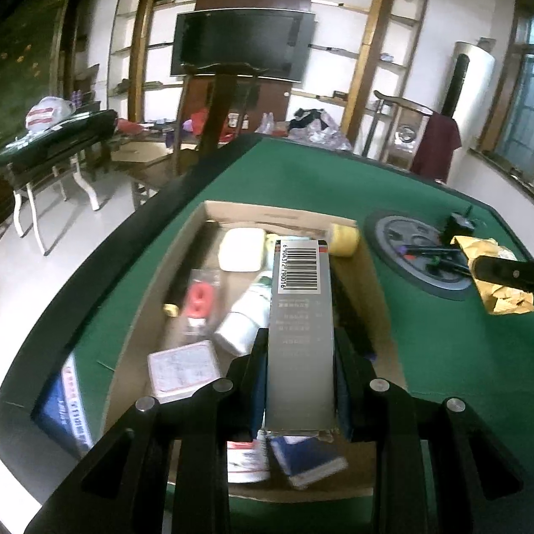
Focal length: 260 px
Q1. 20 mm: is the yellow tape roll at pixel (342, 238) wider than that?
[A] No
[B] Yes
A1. [B]

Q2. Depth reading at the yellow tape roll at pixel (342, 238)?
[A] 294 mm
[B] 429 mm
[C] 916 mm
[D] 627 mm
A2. [A]

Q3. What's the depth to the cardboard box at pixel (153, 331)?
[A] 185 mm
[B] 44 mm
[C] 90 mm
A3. [A]

